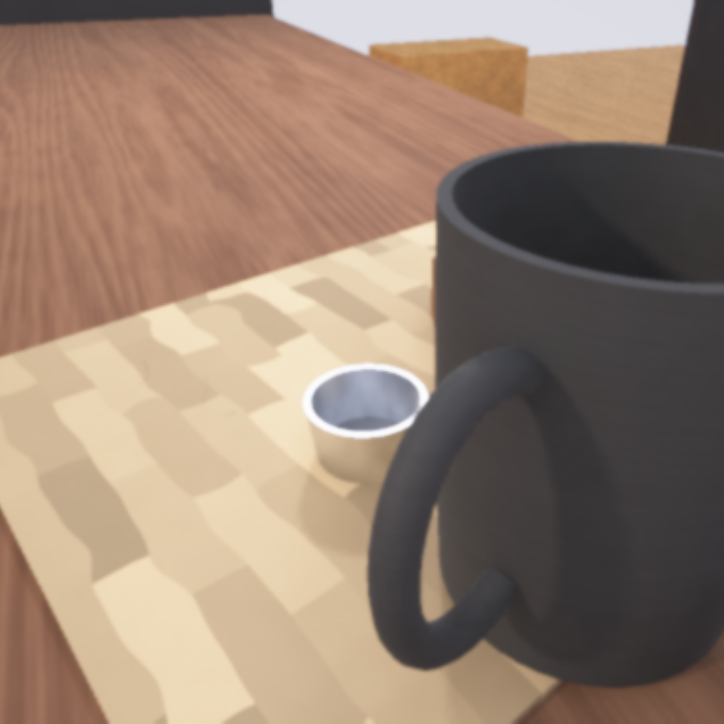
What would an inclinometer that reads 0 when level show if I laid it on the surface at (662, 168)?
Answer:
90°
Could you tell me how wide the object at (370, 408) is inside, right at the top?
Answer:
4 cm
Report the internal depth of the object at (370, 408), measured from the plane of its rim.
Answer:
2 cm
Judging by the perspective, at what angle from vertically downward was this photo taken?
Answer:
58°
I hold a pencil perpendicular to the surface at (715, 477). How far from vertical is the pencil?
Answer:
89°
